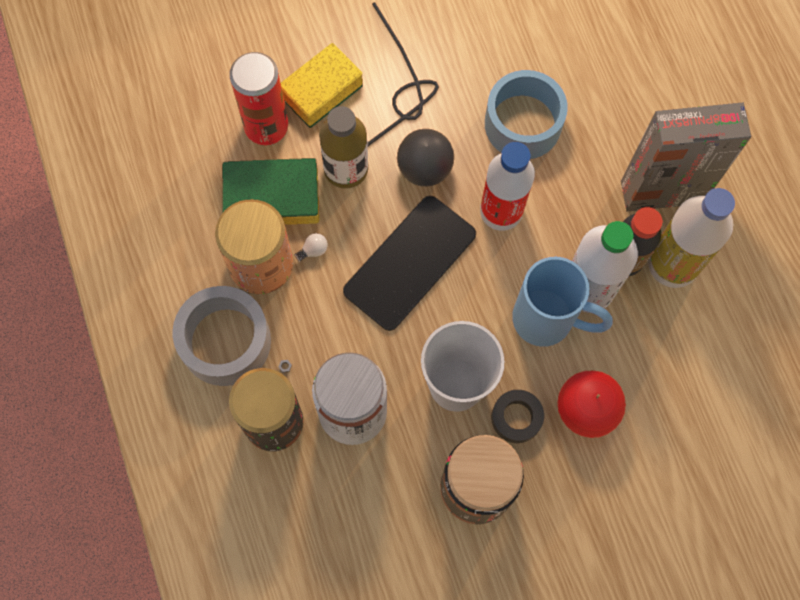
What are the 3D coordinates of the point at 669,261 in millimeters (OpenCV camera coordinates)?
(294, -42, 1215)

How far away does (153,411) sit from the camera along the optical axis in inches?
48.25

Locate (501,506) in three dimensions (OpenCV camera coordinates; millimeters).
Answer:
(99, 201, 1084)

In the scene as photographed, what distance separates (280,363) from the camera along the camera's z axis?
1.236 meters

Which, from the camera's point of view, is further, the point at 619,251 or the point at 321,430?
the point at 321,430

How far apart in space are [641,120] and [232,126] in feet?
1.608

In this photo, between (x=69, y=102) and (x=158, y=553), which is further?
(x=69, y=102)

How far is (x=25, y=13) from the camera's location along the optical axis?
137.0 cm

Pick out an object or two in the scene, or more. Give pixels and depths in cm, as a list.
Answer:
- can (254, 246): 116.7 cm

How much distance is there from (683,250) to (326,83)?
0.456m

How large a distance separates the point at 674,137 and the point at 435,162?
269mm

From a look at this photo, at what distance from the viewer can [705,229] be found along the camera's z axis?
112.9 cm

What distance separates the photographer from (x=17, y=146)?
2.067m

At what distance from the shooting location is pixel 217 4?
4.514 feet

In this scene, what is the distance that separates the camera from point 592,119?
4.378 feet

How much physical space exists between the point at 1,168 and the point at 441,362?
117.9 cm

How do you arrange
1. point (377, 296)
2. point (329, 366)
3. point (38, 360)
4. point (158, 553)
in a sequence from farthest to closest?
point (38, 360)
point (377, 296)
point (158, 553)
point (329, 366)

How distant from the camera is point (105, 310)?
125.9 cm
